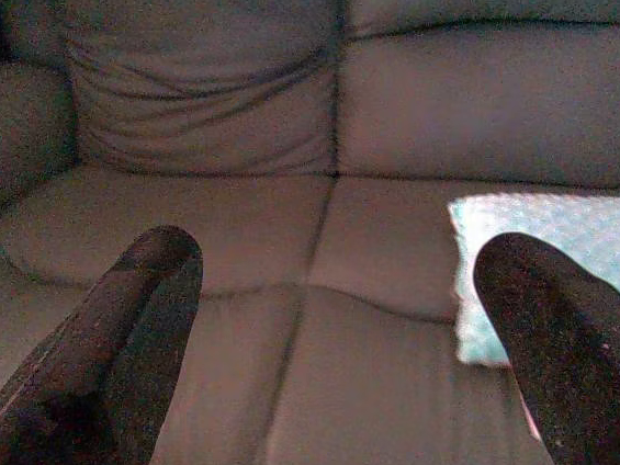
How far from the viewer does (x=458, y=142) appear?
28.35 inches

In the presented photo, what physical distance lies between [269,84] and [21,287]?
19.21 inches

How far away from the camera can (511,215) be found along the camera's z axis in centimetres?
49.8

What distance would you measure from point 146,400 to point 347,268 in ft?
1.743

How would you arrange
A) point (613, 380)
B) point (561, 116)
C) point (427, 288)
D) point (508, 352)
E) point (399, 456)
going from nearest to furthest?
point (613, 380) → point (508, 352) → point (399, 456) → point (427, 288) → point (561, 116)

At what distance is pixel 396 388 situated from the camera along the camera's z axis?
17.14 inches

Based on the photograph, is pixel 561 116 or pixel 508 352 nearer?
pixel 508 352

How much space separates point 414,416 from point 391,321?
0.121 m

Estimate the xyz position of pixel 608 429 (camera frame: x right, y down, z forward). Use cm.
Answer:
(4.2, 2.8, 6.2)

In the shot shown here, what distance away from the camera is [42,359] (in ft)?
0.199

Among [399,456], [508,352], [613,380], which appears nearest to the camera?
[613,380]

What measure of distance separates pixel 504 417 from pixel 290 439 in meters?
0.198

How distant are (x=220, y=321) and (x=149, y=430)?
1.545 feet

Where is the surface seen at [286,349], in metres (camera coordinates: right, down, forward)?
(-0.025, 0.128, 0.490)

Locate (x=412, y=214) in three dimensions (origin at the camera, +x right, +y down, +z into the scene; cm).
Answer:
(15.6, -2.7, 67.8)

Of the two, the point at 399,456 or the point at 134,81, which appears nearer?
the point at 399,456

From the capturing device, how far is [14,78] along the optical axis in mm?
831

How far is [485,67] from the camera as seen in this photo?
0.696 m

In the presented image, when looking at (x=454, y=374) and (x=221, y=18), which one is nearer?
(x=454, y=374)

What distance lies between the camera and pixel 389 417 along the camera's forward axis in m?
0.416

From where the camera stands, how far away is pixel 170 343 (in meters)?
0.080

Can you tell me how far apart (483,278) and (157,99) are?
0.784 metres

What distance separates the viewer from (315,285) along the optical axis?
579mm
